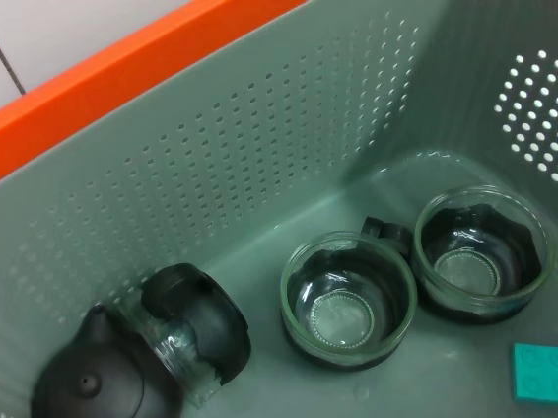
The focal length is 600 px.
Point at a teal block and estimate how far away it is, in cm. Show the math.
Location: (535, 371)
Opposite edges: (534, 344), (534, 401)
Apparent span = 401 - 344 = 57 px
Real span: about 3.2 cm
Depth = focal length * real span / apparent span = 600 * 3.2 / 57 = 33.7 cm
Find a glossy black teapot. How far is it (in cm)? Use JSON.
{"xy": [105, 399], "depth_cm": 31.0}
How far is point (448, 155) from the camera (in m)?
0.415
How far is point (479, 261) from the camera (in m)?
0.376
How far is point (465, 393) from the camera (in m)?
0.343
